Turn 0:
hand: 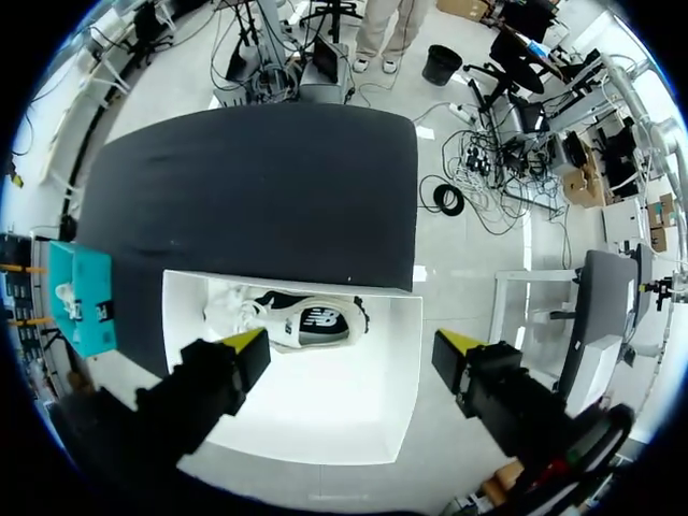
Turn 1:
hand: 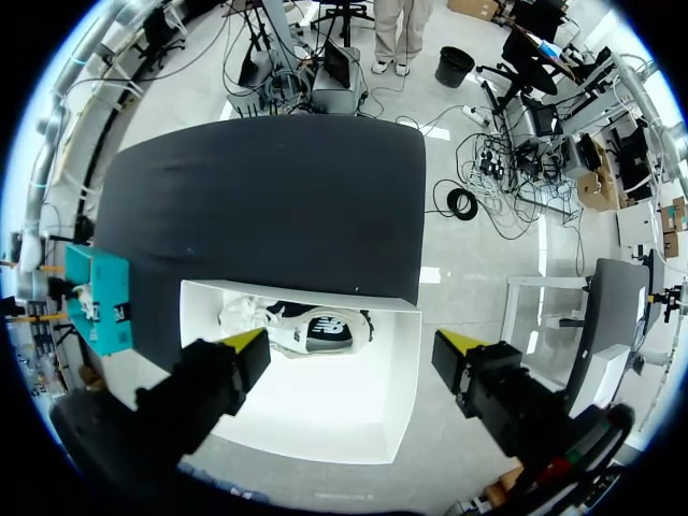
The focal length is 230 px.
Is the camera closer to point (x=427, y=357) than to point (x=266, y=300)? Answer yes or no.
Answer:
No
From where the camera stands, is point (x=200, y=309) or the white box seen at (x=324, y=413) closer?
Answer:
Point (x=200, y=309) is closer to the camera.
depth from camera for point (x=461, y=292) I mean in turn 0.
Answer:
122.4 centimetres from the camera.
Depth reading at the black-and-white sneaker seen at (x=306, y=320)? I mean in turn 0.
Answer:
It's 36.1 centimetres away.
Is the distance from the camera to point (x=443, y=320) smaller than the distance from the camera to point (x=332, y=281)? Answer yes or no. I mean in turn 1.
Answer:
No
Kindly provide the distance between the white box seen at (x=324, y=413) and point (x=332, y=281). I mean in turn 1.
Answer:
roughly 30.2 centimetres
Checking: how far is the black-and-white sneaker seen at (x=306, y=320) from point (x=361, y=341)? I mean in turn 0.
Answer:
Approximately 11.4 centimetres.
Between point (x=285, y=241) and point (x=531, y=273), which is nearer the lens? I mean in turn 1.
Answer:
point (x=285, y=241)
